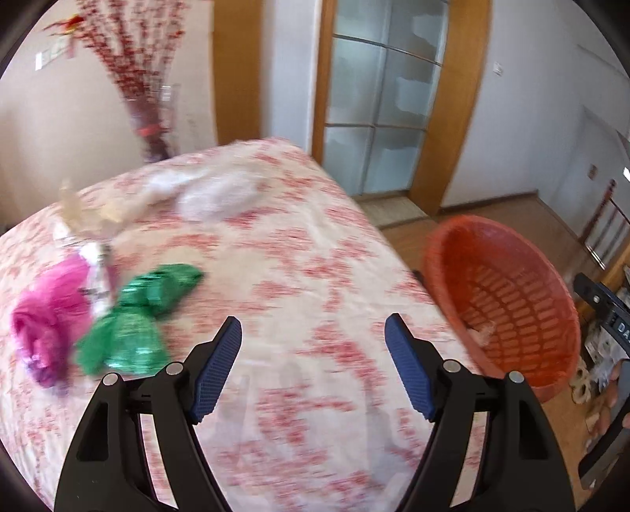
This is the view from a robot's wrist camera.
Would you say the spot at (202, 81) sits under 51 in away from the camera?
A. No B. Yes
B
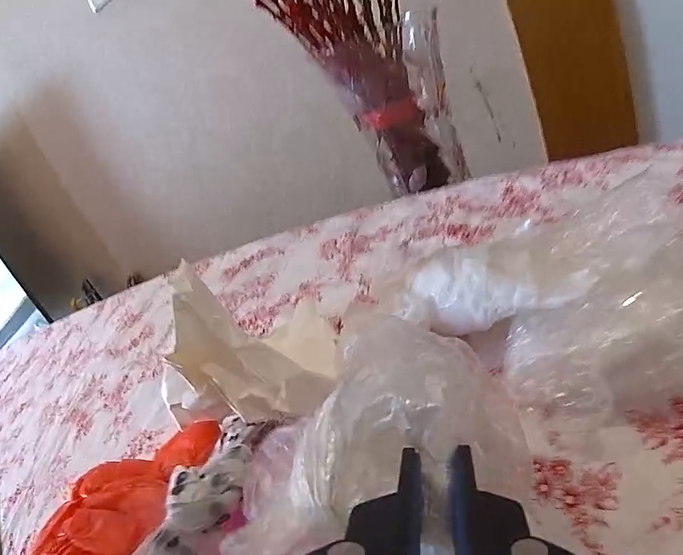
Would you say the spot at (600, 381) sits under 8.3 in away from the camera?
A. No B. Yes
B
